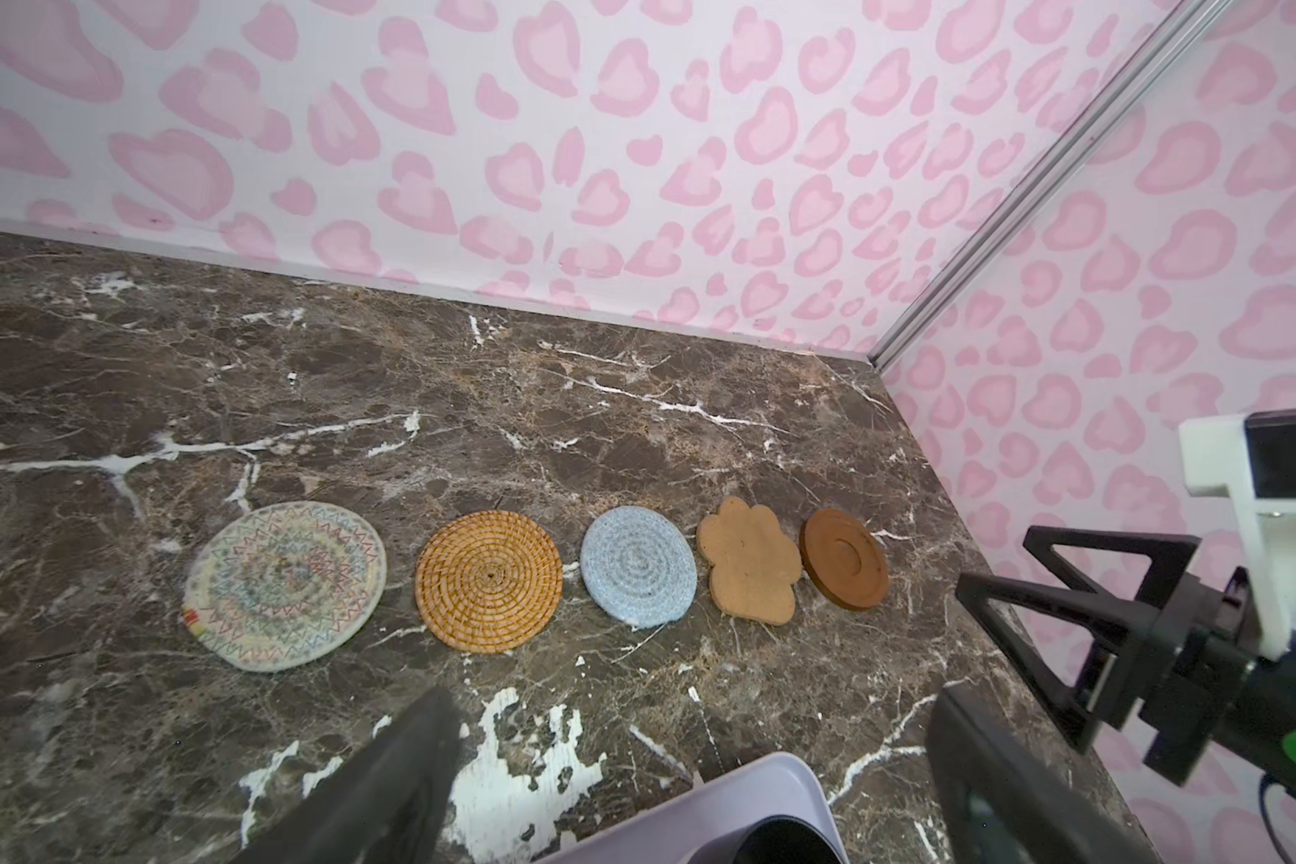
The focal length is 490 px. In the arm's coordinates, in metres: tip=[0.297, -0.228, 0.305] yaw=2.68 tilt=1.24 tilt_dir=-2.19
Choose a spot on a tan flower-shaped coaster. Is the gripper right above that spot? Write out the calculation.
Tan flower-shaped coaster: at (753, 557)
Spot straight below the gripper: (471, 853)
Gap right in the picture ≈ 0.206 m
Gap up in the picture ≈ 0.220 m
Picture right, in the arm's axes = (cos(yaw), sin(yaw)) = (cos(2.68), sin(2.68)) = (-0.895, 0.445)
Picture up, in the arm's axes = (-sin(yaw), cos(yaw)) = (-0.445, -0.895)
Move = gap right · picture right + gap up · picture up = 0.206 · (-0.895, 0.445) + 0.220 · (-0.445, -0.895) = (-0.282, -0.105) m
Goal = tip + move = (0.297, -0.228) + (-0.282, -0.105) = (0.015, -0.333) m
Length of the move = √((-0.282)² + (-0.105)²) = 0.301 m
Lined up (within 0.02 m)? 0.301 ≥ 0.02, so no
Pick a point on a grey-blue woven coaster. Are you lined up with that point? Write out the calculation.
Grey-blue woven coaster: at (635, 554)
Spot straight below the gripper: (471, 853)
Gap right in the picture ≈ 0.084 m
Gap up in the picture ≈ 0.197 m
Picture right, in the arm's axes = (cos(yaw), sin(yaw)) = (cos(2.68), sin(2.68)) = (-0.895, 0.445)
Picture up, in the arm's axes = (-sin(yaw), cos(yaw)) = (-0.445, -0.895)
Move = gap right · picture right + gap up · picture up = 0.084 · (-0.895, 0.445) + 0.197 · (-0.445, -0.895) = (-0.163, -0.139) m
Goal = tip + move = (0.297, -0.228) + (-0.163, -0.139) = (0.134, -0.367) m
Length of the move = √((-0.163)² + (-0.139)²) = 0.214 m
Lined up (within 0.02 m)? 0.214 ≥ 0.02, so no
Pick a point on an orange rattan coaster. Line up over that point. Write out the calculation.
Orange rattan coaster: at (488, 591)
Spot straight below the gripper: (471, 853)
Gap right in the picture ≈ -0.028 m (measured in the arm's xy plane; from this camera angle, the point appears right of the landing spot)
Gap up in the picture ≈ 0.145 m
Picture right, in the arm's axes = (cos(yaw), sin(yaw)) = (cos(2.68), sin(2.68)) = (-0.895, 0.445)
Picture up, in the arm's axes = (-sin(yaw), cos(yaw)) = (-0.445, -0.895)
Move = gap right · picture right + gap up · picture up = -0.028 · (-0.895, 0.445) + 0.145 · (-0.445, -0.895) = (-0.039, -0.142) m
Goal = tip + move = (0.297, -0.228) + (-0.039, -0.142) = (0.258, -0.370) m
Length of the move = √((-0.039)² + (-0.142)²) = 0.147 m
Already lined up (within 0.02 m)? 0.147 ≥ 0.02, so no
